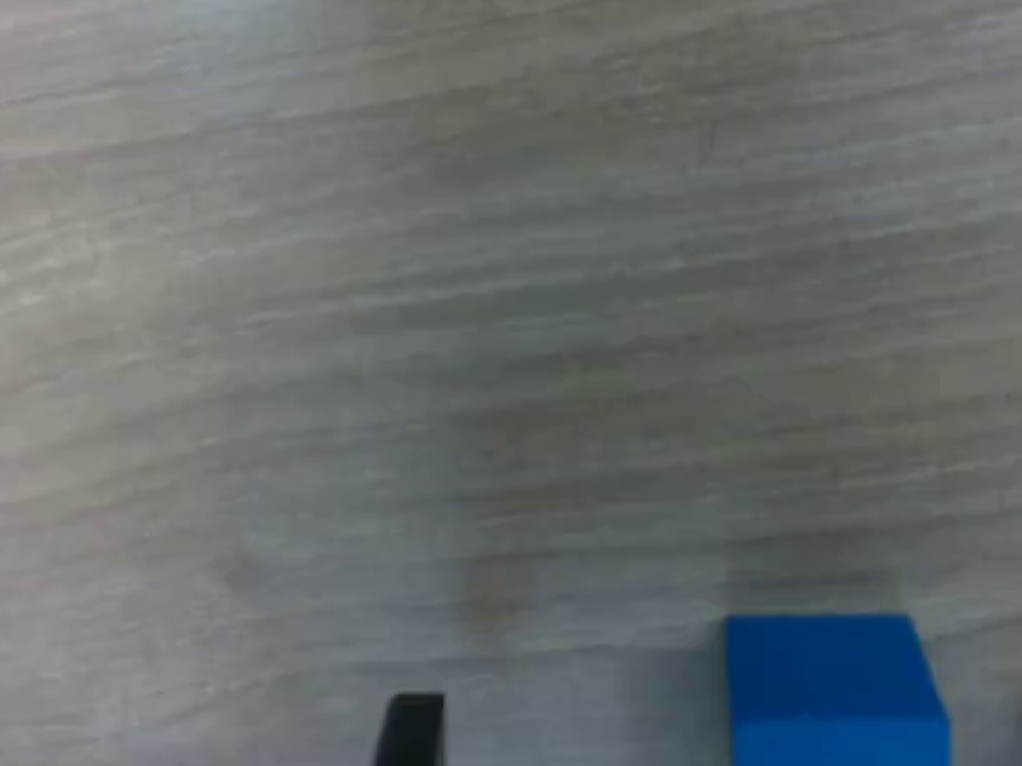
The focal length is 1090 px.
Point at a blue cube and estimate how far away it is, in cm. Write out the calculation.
Pixel: (827, 689)
Edges: (730, 690), (936, 690)
Apparent span = 936 - 730 = 206 px
Actual span ≈ 2.5 cm
Distance from the camera = focal length × actual span / apparent span = 1090 × 2.5 / 206 = 13.2 cm
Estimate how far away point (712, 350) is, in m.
0.149
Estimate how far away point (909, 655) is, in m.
0.143
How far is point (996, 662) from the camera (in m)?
0.154
